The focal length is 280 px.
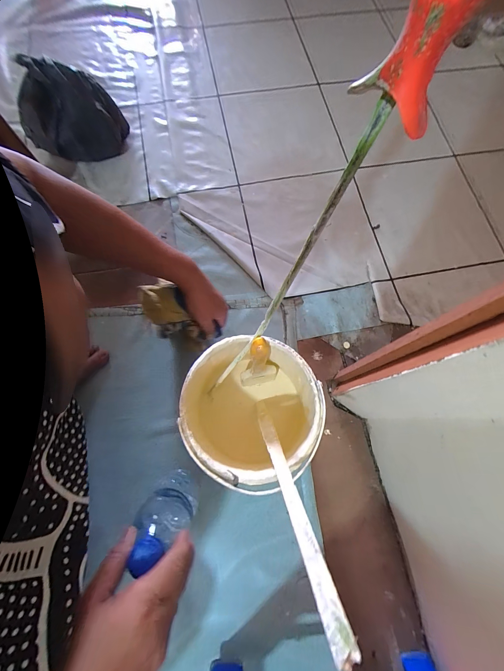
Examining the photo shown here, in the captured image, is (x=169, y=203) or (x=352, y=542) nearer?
(x=352, y=542)

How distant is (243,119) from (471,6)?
2.416 ft

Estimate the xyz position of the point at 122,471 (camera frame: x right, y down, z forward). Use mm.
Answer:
(-229, 240, 488)

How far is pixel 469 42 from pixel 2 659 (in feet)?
4.736

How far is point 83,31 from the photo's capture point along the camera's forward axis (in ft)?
2.214

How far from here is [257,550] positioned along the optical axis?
472 mm

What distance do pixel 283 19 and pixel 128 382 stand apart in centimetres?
110.6

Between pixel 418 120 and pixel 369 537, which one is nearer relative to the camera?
pixel 418 120

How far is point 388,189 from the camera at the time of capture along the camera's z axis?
68.8 centimetres

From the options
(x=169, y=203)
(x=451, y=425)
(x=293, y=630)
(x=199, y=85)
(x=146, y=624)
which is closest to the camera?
(x=146, y=624)

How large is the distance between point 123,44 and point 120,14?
0.273ft

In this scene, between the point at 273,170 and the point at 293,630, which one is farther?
the point at 273,170

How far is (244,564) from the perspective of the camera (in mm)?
466

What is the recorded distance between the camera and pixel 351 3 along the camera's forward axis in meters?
0.756

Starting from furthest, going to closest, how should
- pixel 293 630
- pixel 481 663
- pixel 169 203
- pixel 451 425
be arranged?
pixel 169 203
pixel 293 630
pixel 481 663
pixel 451 425

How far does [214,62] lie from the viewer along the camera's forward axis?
0.757 m

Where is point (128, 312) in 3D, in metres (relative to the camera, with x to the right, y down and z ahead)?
(-0.256, -0.048, 0.575)

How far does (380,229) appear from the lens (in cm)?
64.6

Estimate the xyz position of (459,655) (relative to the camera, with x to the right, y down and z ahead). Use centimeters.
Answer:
(28.1, 43.4, 37.5)

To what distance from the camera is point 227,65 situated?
0.754 metres

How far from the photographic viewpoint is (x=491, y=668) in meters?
0.329

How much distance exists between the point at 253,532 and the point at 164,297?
42.6 centimetres

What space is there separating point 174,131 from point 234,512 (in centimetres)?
86.1
